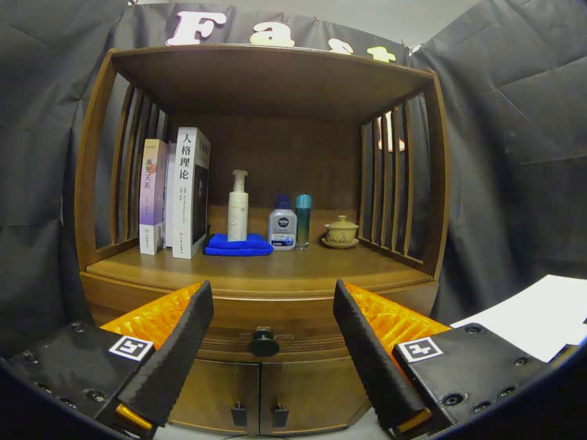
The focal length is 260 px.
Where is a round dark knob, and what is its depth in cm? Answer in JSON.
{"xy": [263, 347], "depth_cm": 24.8}
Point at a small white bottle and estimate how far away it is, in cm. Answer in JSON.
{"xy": [238, 198], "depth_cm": 55.4}
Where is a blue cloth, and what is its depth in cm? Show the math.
Location: (253, 246)
Edges: (206, 245), (269, 244)
Size in the image = √((269 - 206)² + (245 - 244)²) = 63 px
True size ≈ 12.3 cm
Distance from the camera = focal length · true size / size in the image = 260 · 12.3 / 63 = 50.8 cm
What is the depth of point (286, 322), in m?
0.289
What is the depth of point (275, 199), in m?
0.661
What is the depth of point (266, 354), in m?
0.246
